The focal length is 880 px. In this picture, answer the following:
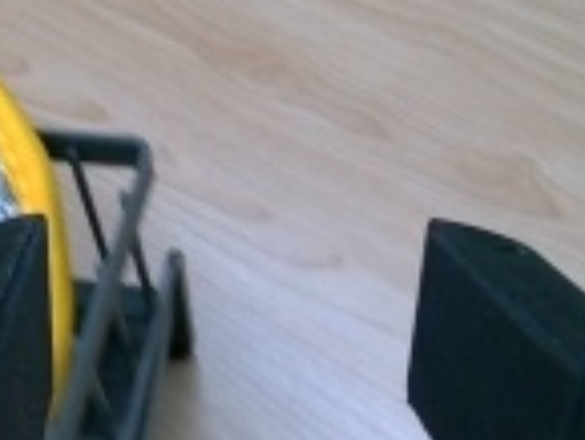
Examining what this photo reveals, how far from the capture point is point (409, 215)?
0.32 metres

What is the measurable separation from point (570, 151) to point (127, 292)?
173mm

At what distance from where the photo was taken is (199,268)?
30.8 centimetres

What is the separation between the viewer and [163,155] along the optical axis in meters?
0.34

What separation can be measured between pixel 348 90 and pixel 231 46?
5.6 centimetres

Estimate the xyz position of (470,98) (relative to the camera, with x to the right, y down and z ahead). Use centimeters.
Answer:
(6.6, -4.6, 35.3)

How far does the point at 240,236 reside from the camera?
0.32 meters

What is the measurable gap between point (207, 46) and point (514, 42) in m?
0.12

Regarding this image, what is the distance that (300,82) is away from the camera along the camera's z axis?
361 mm

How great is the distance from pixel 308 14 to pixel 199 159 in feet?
0.30

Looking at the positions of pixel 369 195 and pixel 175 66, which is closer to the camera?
pixel 369 195

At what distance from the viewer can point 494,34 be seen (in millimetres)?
374

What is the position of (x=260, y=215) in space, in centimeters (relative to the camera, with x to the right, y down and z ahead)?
(-1.3, -0.1, 32.1)

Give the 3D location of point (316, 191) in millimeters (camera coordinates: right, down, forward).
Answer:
(8, -10, 327)

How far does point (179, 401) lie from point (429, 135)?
14.1 cm

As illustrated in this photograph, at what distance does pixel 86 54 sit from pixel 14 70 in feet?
0.11

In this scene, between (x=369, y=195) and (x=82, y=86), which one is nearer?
(x=369, y=195)

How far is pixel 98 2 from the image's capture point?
1.306 ft

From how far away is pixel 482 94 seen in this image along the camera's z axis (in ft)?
1.16

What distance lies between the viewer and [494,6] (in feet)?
1.26
